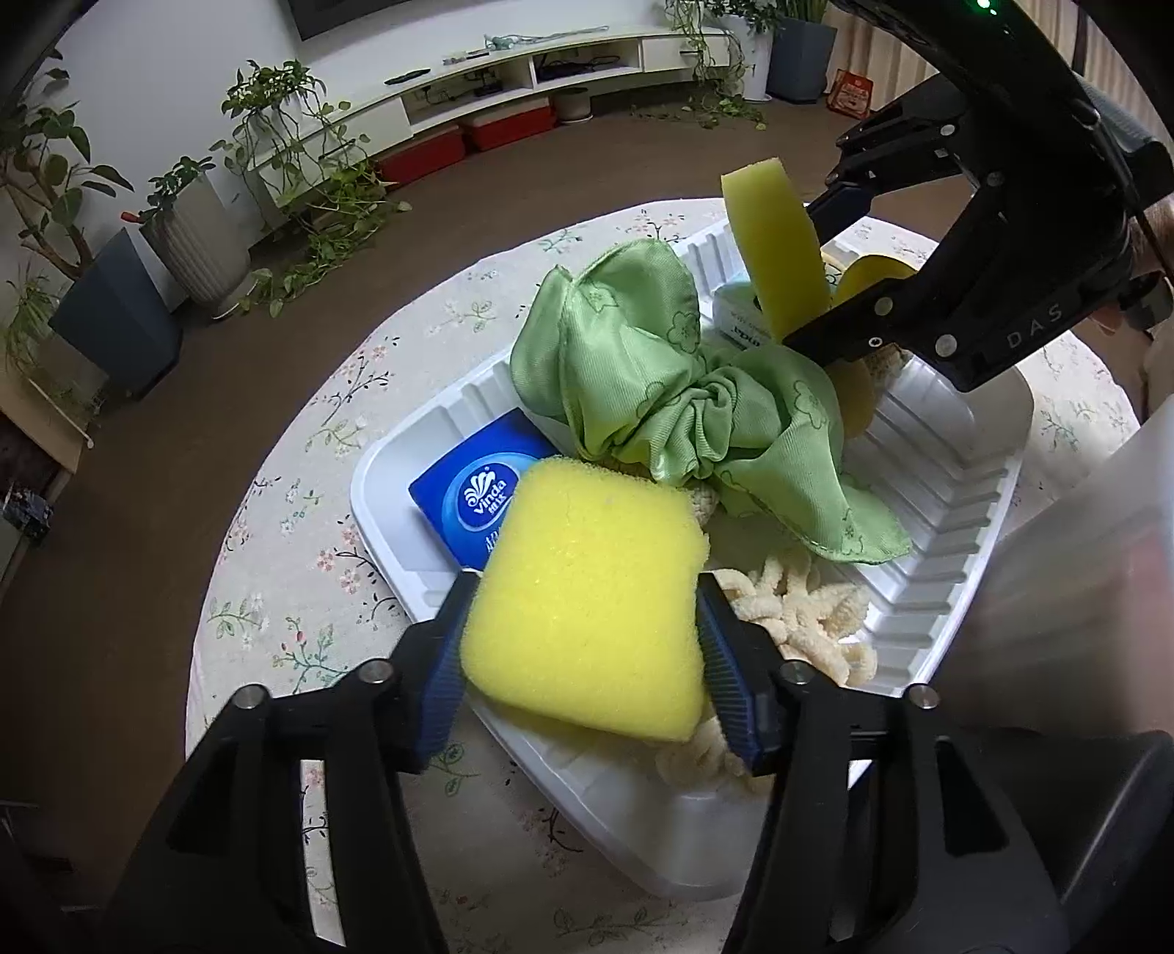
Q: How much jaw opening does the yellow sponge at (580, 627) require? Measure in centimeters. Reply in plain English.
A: The breadth of the yellow sponge at (580, 627) is about 5.2 centimeters.
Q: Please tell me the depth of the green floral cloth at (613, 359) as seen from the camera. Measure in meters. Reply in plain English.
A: The green floral cloth at (613, 359) sits 0.116 meters from the camera.
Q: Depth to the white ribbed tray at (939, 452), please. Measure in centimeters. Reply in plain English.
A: The white ribbed tray at (939, 452) has a depth from the camera of 16.4 centimeters.
